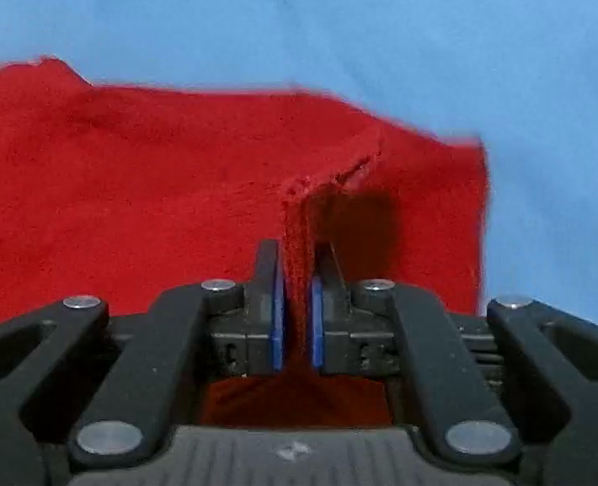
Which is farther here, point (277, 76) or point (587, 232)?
point (277, 76)

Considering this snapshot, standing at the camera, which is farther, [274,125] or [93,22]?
[93,22]

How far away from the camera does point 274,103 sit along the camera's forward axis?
24.2 centimetres

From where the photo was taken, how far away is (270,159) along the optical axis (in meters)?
0.210

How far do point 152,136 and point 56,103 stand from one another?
2.25 inches

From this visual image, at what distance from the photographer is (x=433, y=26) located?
0.888ft

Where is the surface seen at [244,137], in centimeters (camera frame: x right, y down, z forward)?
(-1.9, -3.7, 22.0)

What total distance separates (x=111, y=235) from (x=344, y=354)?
118 mm

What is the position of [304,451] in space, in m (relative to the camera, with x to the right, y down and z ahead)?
(0.001, 0.022, 0.063)

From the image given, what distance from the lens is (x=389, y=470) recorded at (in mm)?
60

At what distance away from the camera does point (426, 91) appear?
248 mm

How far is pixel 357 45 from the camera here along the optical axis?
0.270 meters

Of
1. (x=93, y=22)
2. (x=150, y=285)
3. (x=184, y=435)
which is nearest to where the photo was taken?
(x=184, y=435)

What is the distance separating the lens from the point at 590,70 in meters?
0.240

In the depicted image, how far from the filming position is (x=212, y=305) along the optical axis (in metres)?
0.102

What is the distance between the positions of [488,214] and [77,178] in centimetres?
14.5

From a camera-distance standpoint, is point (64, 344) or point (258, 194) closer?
point (64, 344)

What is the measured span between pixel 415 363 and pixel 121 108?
20.7 centimetres

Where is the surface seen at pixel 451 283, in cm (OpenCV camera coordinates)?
(4.4, 1.3, 18.1)

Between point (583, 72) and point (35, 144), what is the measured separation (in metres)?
0.233

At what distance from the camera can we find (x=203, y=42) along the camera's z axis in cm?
28.4

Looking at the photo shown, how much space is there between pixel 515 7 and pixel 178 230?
192mm

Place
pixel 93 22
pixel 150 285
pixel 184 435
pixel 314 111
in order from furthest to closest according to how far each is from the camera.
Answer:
pixel 93 22
pixel 314 111
pixel 150 285
pixel 184 435
